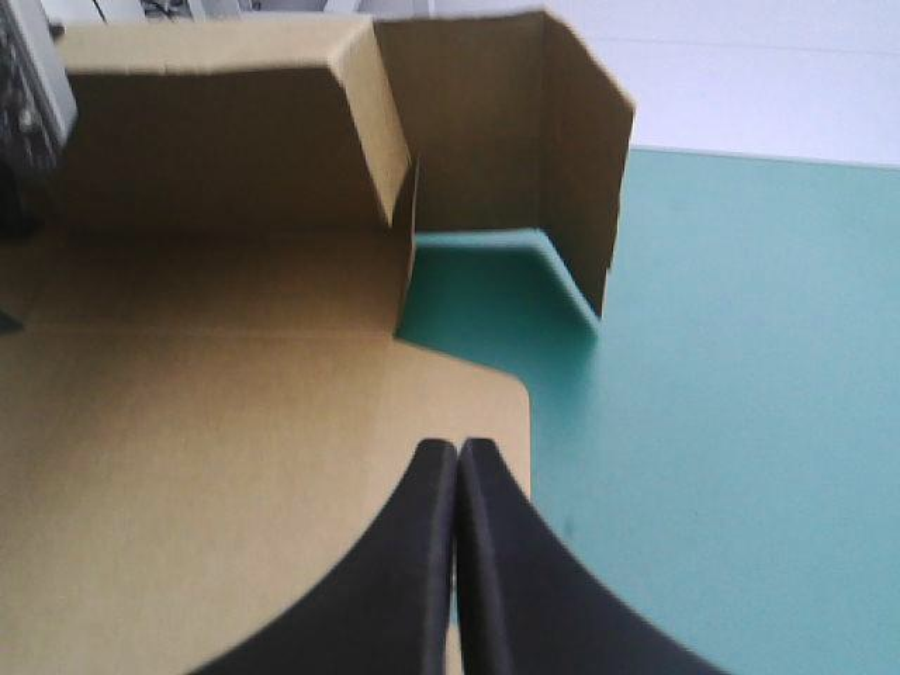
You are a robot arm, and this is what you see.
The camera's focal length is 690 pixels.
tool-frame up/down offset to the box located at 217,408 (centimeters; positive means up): -15.1
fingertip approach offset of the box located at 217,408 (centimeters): 29.9
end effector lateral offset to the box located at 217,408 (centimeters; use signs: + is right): -15.3
